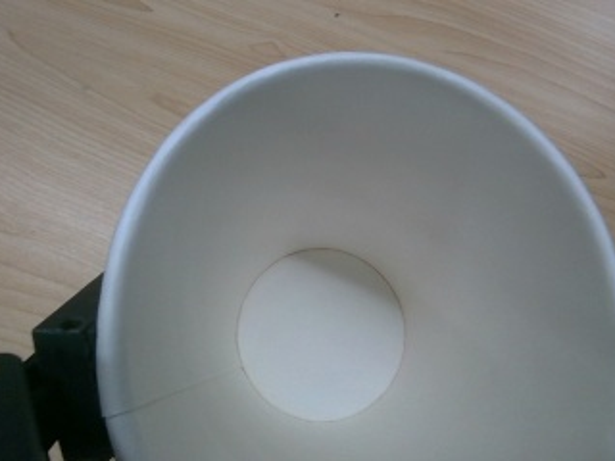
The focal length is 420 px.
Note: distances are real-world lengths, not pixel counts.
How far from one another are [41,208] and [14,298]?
4.1cm

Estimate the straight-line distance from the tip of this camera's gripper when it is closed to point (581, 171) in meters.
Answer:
0.167

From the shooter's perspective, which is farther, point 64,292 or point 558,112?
point 558,112

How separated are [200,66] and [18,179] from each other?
10.4 cm

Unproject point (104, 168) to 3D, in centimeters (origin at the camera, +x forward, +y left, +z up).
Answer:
(20.2, 9.5, 2.9)

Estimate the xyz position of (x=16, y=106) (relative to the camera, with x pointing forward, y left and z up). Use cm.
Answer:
(21.4, 14.4, 6.1)

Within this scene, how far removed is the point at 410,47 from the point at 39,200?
0.208 meters

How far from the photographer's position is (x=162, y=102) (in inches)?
8.57

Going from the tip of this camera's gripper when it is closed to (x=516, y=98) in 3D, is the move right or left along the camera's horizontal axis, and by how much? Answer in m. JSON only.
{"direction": "right", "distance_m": 0.102}

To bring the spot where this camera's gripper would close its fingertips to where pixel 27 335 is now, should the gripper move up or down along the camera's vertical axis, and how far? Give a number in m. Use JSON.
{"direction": "down", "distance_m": 0.033}

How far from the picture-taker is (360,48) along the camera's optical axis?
0.777 ft

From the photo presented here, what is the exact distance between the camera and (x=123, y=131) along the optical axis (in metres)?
0.210

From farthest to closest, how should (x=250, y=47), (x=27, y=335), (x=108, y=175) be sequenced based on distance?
1. (x=250, y=47)
2. (x=108, y=175)
3. (x=27, y=335)

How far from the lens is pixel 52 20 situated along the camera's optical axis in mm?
236

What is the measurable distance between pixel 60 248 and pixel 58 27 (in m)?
0.131

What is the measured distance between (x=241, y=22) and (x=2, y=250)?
0.168 m

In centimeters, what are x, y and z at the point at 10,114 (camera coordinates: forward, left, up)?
(21.2, 14.5, 5.7)

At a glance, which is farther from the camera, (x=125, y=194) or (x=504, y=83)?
(x=504, y=83)

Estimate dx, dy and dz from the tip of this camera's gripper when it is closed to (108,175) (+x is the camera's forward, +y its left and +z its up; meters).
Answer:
(0.089, 0.108, 0.034)

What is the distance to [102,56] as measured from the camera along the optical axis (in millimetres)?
228

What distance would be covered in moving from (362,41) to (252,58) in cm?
6.4

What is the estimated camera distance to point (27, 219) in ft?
0.626

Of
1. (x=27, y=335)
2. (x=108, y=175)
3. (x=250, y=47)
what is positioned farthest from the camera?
(x=250, y=47)

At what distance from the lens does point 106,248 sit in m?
0.186

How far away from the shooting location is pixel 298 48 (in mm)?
236

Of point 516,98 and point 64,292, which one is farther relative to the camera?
point 516,98

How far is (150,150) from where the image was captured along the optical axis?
20.7cm
